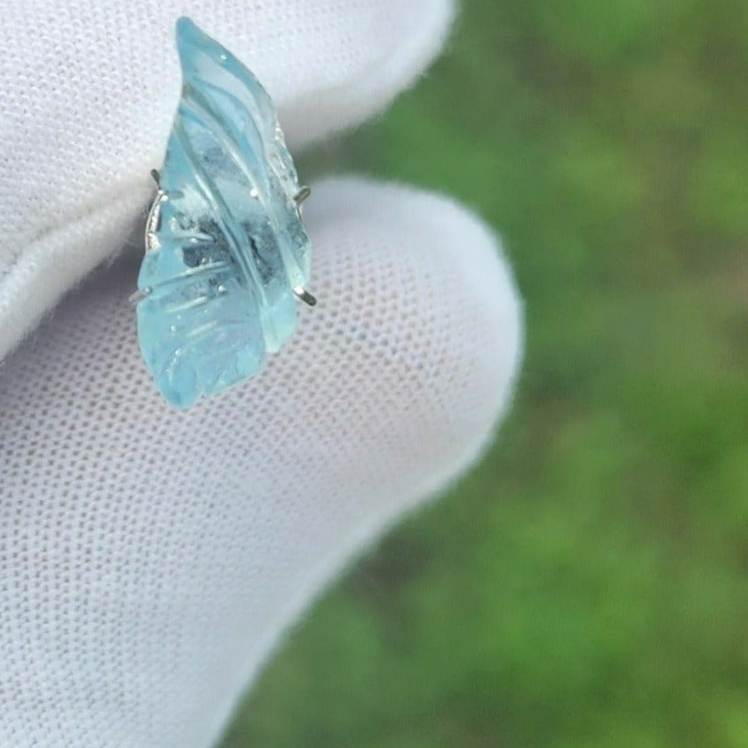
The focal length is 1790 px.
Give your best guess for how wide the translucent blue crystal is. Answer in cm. 0.8 cm.
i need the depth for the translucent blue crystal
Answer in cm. 9.3 cm.
